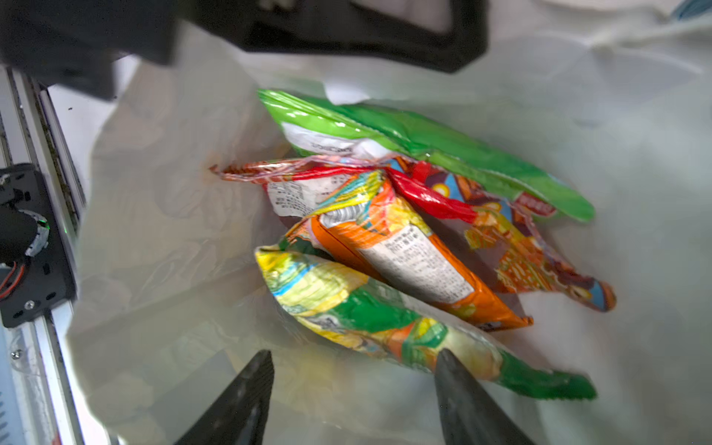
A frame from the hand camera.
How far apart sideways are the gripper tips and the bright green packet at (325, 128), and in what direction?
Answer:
Maybe 1.6 centimeters left.
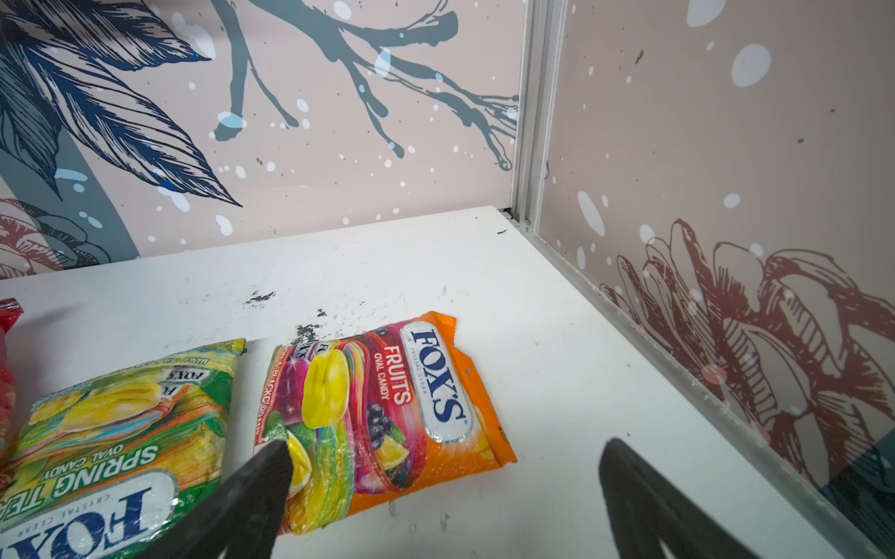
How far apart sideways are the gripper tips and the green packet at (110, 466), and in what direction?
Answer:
Maybe 18.7 centimeters left.
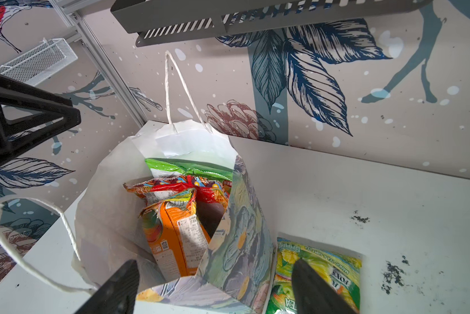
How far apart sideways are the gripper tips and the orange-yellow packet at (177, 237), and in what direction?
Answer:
Maybe 5.4 centimeters left.
